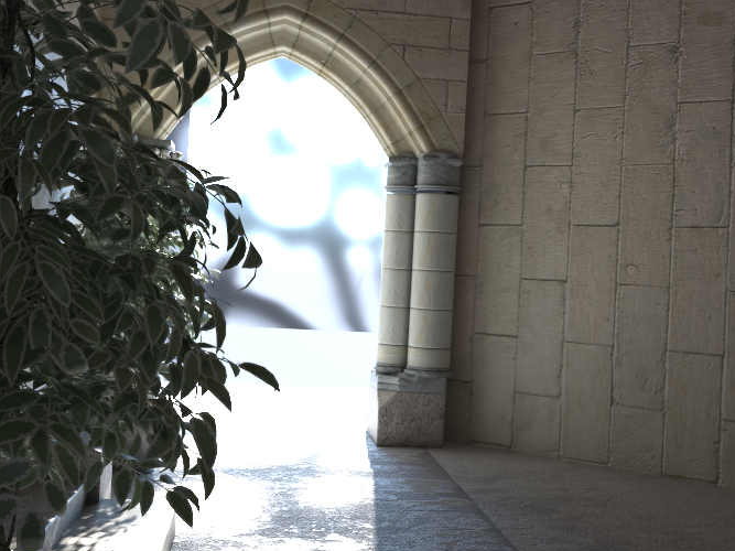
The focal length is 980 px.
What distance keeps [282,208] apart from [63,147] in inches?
253

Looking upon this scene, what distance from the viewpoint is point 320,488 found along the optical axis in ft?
15.0

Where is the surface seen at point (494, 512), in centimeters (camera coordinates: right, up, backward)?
(55, -103, -422)

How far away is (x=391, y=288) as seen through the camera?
19.6ft

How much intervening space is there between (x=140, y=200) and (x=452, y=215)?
4515 mm

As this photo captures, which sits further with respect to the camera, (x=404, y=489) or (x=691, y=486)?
(x=691, y=486)

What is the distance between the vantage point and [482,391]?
234 inches

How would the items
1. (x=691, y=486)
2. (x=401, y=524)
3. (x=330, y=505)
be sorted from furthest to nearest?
(x=691, y=486) → (x=330, y=505) → (x=401, y=524)

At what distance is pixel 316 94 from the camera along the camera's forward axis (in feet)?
25.0

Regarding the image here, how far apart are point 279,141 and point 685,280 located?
3557mm

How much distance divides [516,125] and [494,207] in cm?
52

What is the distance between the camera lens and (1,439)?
1159 mm

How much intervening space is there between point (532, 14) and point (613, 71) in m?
0.67

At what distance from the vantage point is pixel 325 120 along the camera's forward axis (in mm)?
7629

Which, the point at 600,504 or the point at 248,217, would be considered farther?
the point at 248,217

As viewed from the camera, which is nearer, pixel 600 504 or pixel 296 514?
pixel 296 514

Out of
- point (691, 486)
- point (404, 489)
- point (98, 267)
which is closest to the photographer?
point (98, 267)

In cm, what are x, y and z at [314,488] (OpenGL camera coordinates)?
(-24, -99, -456)

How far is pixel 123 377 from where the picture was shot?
1231mm

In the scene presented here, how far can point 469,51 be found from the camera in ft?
20.0

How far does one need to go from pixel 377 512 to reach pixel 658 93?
9.23 feet

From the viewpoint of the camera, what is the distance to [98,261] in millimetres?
1383

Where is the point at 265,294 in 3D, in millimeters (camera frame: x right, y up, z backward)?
(-787, -149, -7583)
